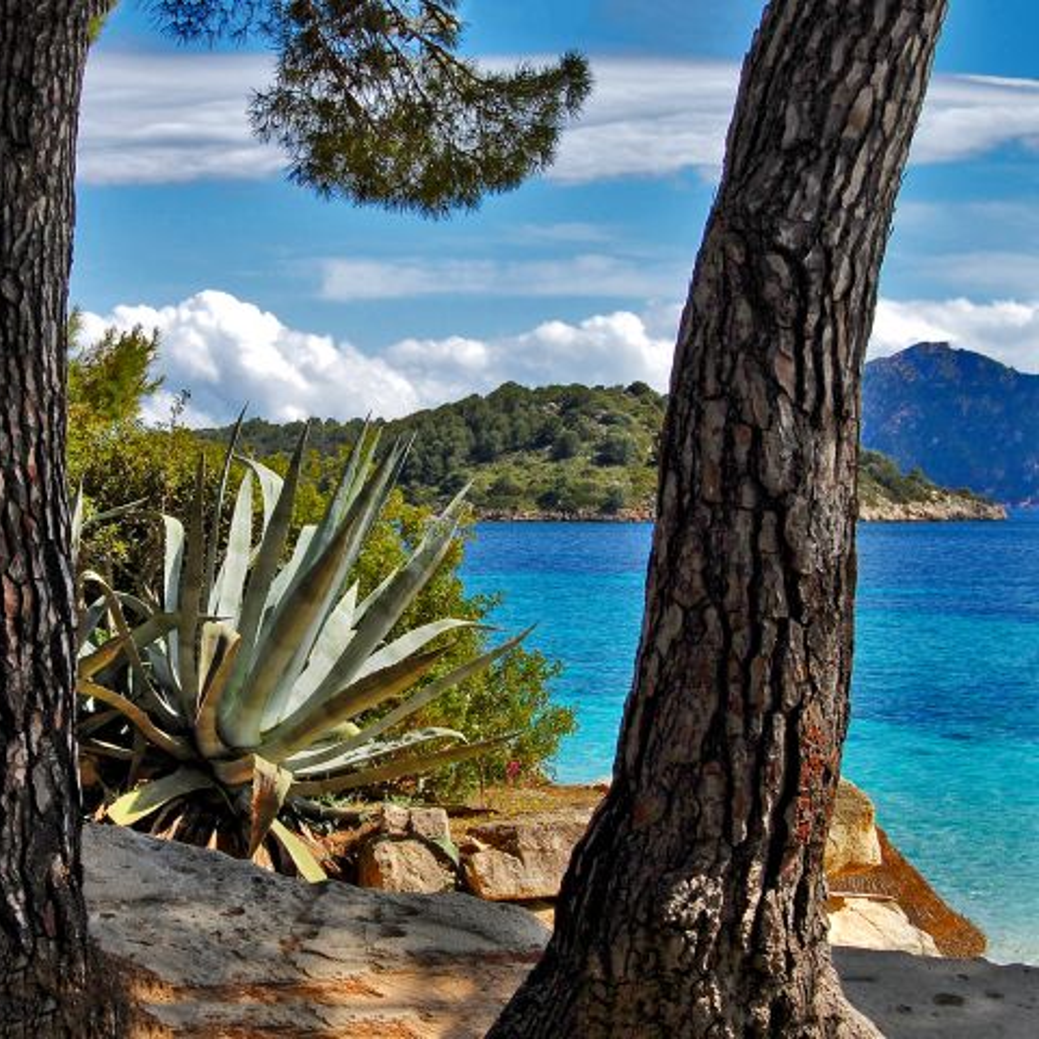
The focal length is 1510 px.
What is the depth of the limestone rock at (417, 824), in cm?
558.2
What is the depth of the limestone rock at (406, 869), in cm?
536.3
